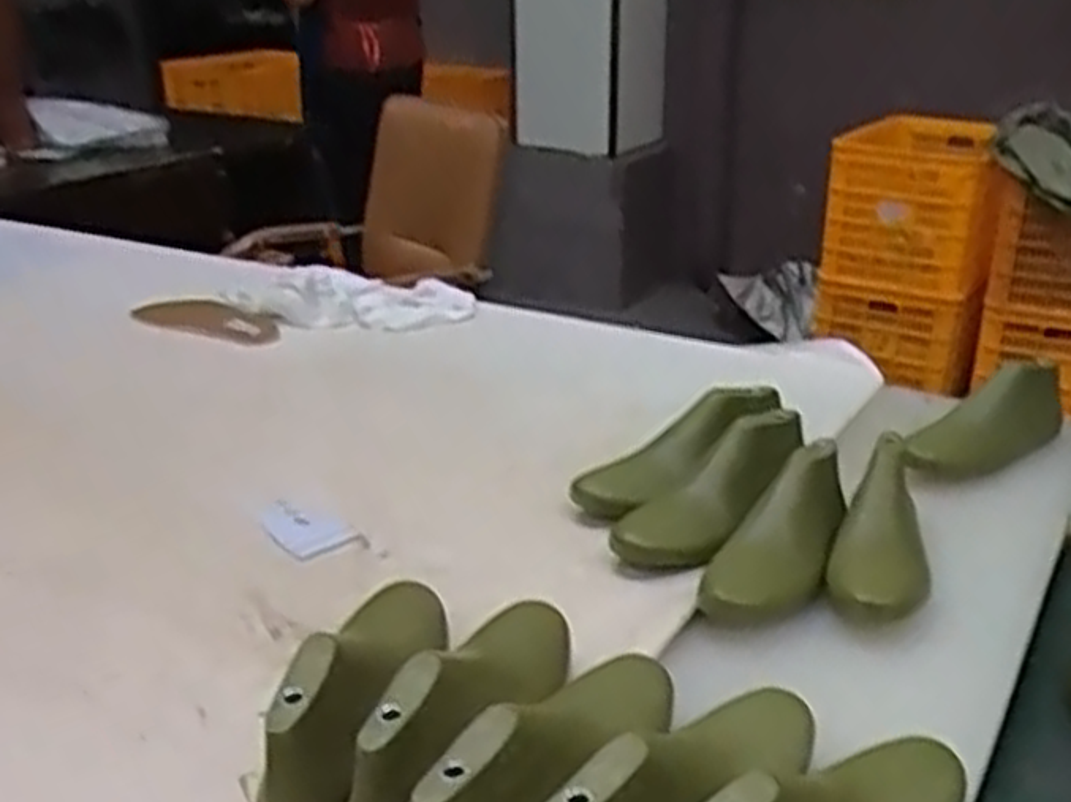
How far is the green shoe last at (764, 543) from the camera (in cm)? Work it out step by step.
Endpoints: (834, 442), (704, 613)
Actual size ≈ 17.6 cm
Apparent size = √((834 - 704)² + (613 - 442)²) = 215 px
Focal length ≈ 1150 px
Depth = focal length × actual size / apparent size = 1150 × 17.6 / 215 = 94.1 cm
